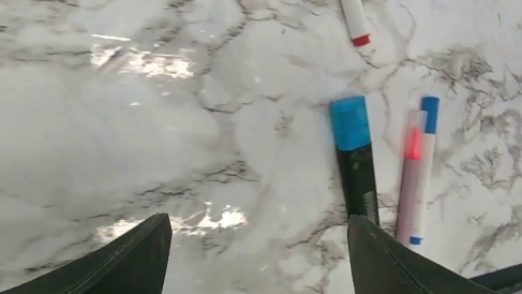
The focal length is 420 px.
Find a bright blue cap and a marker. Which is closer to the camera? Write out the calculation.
Bright blue cap: pixel (349, 111), depth: about 28.2 cm
Marker: pixel (430, 102), depth: about 34.1 cm
Compare the depths: 28.2 < 34.1
Closer to the camera: bright blue cap
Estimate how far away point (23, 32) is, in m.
0.183
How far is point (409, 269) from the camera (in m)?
0.094
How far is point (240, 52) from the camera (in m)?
0.245
